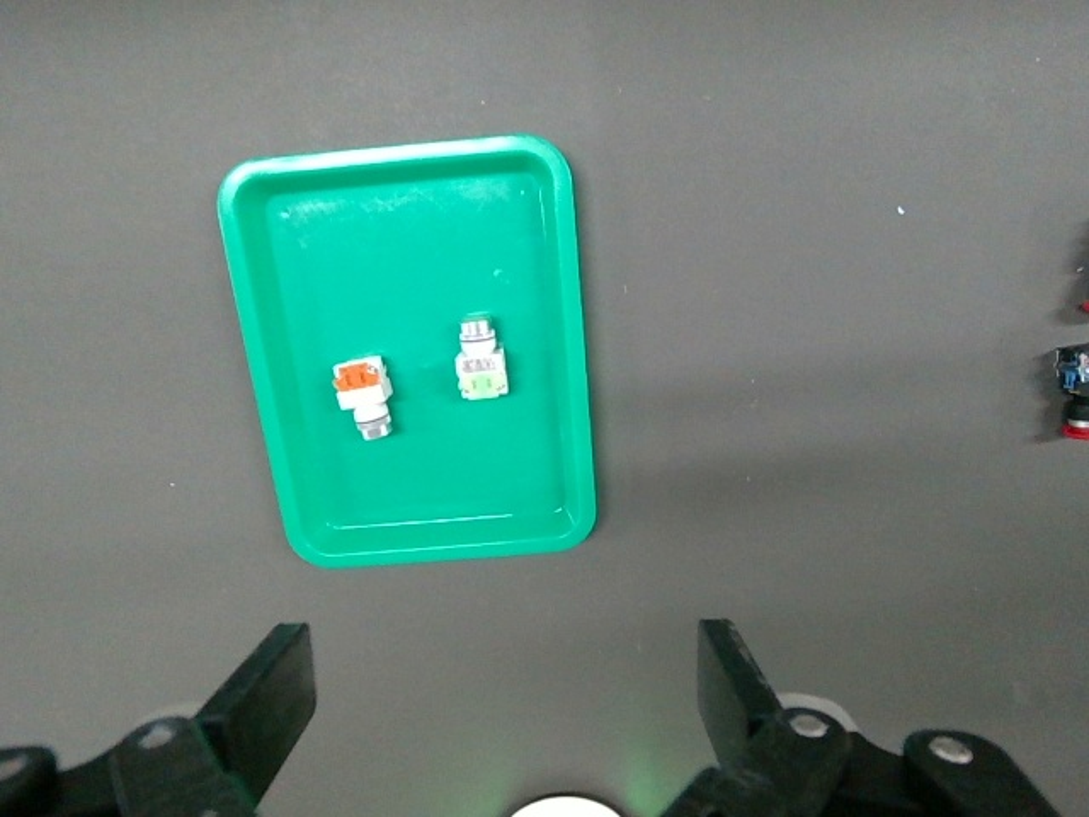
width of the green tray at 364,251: 26 cm
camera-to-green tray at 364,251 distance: 52 cm
